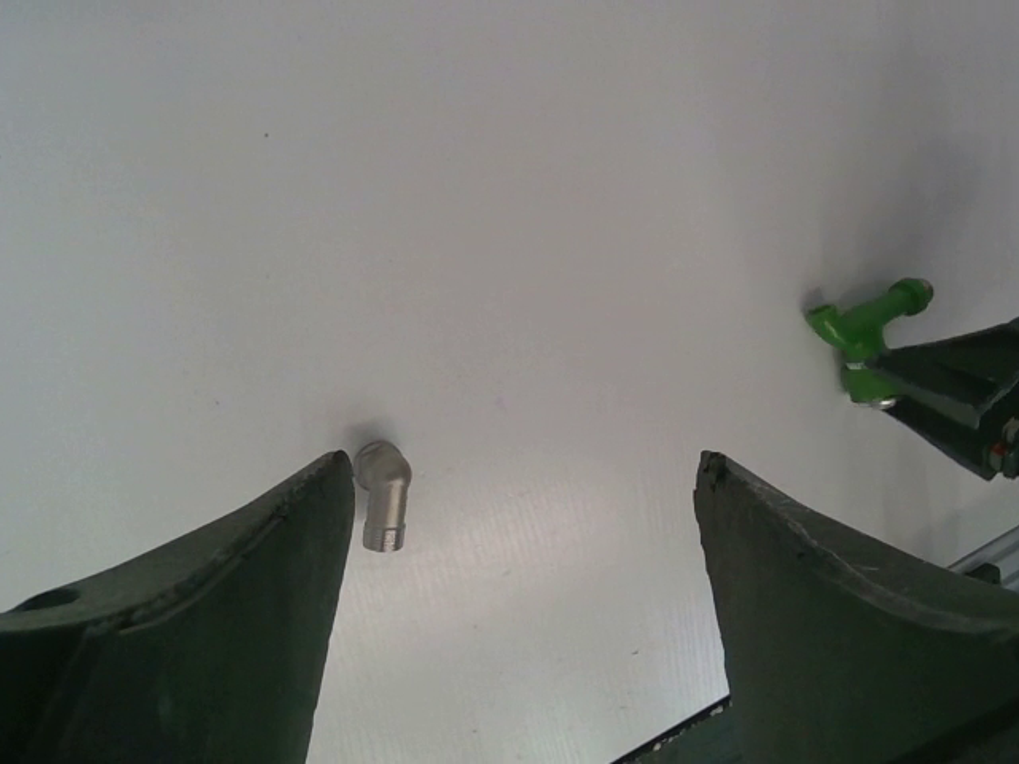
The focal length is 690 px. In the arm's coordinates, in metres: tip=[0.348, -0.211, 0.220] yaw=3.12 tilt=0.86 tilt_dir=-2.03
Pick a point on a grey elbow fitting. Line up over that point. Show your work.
Grey elbow fitting: at (381, 462)
Going straight down, the gripper lands at: (341, 376)
Gap right in the image ≈ 0.014 m
Gap up in the image ≈ -0.042 m
Image right, in the arm's axes = (cos(yaw), sin(yaw)) = (cos(3.12), sin(3.12)) = (-1.000, 0.022)
Image up, in the arm's axes = (-sin(yaw), cos(yaw)) = (-0.022, -1.000)
Move = gap right × image right + gap up × image up = 0.014 × (-1.000, 0.022) + (-0.042) × (-0.022, -1.000) = (-0.013, 0.042) m
Target = tip + move = (0.348, -0.211) + (-0.013, 0.042) = (0.335, -0.169) m
Distance to move = √((-0.013)² + 0.042²) = 0.044 m
Already lined up (within 0.02 m)? 0.044 ≥ 0.02, so no
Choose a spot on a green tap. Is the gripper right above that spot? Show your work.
Green tap: at (849, 327)
Going straight down, the gripper lands at: (341, 376)
Gap right in the image ≈ 0.336 m
Gap up in the image ≈ 0.018 m
Image right, in the arm's axes = (cos(yaw), sin(yaw)) = (cos(3.12), sin(3.12)) = (-1.000, 0.022)
Image up, in the arm's axes = (-sin(yaw), cos(yaw)) = (-0.022, -1.000)
Move = gap right × image right + gap up × image up = 0.336 × (-1.000, 0.022) + 0.018 × (-0.022, -1.000) = (-0.336, -0.011) m
Target = tip + move = (0.348, -0.211) + (-0.336, -0.011) = (0.012, -0.222) m
Distance to move = √((-0.336)² + (-0.011)²) = 0.336 m
Lined up (within 0.02 m)? 0.336 ≥ 0.02, so no
